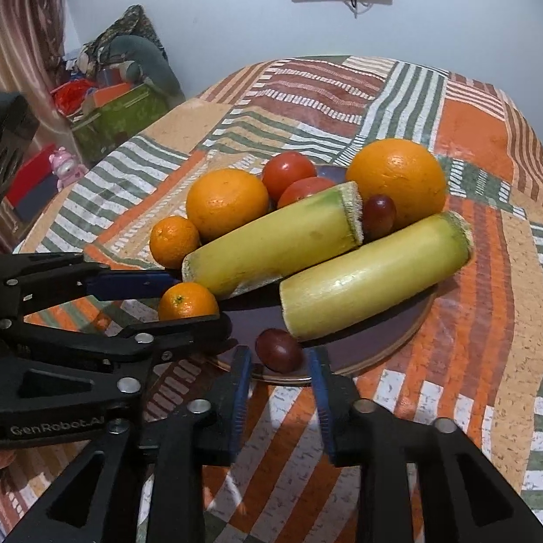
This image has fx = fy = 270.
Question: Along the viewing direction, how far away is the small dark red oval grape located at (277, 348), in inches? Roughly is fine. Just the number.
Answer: 5

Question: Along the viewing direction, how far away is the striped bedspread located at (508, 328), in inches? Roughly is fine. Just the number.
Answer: 5

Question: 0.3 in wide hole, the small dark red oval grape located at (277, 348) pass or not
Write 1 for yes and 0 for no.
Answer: 0

